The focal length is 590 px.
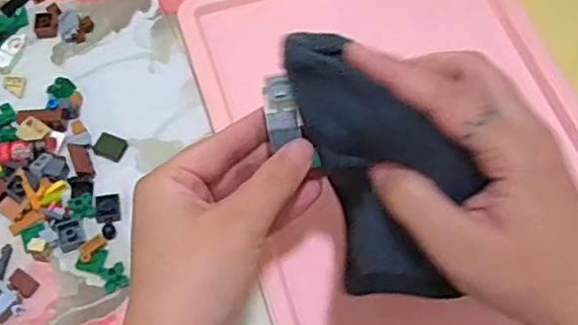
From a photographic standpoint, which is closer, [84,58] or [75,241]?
[75,241]

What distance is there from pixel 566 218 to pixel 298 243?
15.1 centimetres

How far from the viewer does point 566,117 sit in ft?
1.37

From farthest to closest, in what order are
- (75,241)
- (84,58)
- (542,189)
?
(84,58) > (75,241) > (542,189)

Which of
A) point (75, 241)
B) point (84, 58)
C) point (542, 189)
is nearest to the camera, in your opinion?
point (542, 189)

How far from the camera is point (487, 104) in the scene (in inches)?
10.62

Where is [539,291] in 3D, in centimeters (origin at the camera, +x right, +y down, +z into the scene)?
(10.2, 5.3, 26.0)

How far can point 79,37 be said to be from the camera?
42.1 centimetres

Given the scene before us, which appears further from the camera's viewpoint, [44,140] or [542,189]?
[44,140]

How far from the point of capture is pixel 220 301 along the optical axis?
251mm

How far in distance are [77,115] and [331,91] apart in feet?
0.67

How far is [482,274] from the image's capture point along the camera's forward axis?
261mm

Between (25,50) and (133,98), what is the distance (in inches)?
3.87

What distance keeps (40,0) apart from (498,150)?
1.164 ft

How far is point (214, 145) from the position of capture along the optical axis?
292mm

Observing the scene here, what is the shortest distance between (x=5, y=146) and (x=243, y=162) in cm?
17.7

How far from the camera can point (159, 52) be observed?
0.42m

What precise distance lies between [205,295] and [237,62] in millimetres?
207

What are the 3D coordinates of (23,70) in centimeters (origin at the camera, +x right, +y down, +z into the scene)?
(-19.8, -6.8, 41.2)

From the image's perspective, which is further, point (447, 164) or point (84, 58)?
point (84, 58)

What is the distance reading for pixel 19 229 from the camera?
35.7 cm

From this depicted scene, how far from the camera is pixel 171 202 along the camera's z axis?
266 millimetres

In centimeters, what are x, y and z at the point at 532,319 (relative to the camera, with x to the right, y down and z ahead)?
(10.1, 6.7, 26.8)
